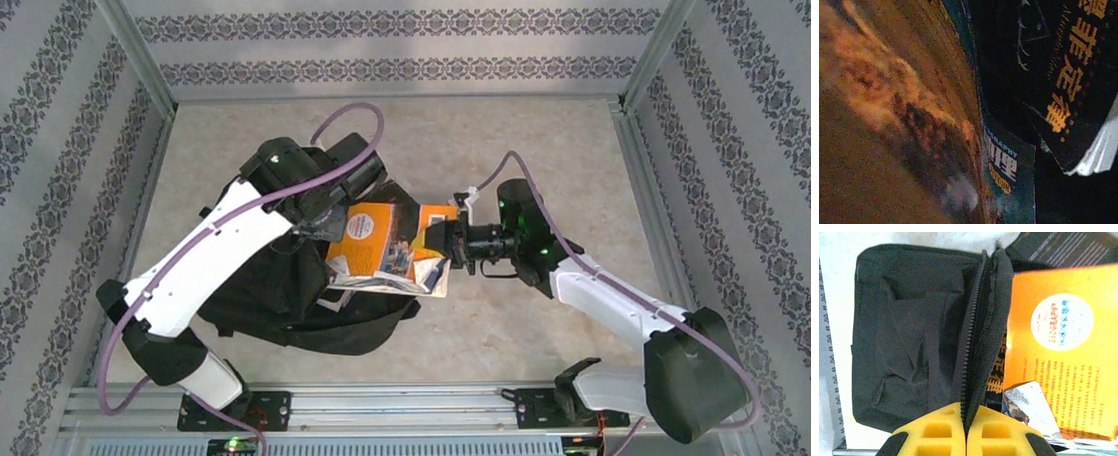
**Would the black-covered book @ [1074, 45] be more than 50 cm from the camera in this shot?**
No.

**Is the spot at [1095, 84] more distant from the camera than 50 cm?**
No.

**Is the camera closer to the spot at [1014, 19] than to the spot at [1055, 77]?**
No.

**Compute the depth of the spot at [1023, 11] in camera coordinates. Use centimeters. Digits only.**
31.3

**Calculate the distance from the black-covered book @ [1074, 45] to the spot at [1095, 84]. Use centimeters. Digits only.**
3.4

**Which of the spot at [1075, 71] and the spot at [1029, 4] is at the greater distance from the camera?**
spot at [1029, 4]

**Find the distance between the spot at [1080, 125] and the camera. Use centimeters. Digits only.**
25.4

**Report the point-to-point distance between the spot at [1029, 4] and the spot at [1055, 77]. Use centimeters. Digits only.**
6.8

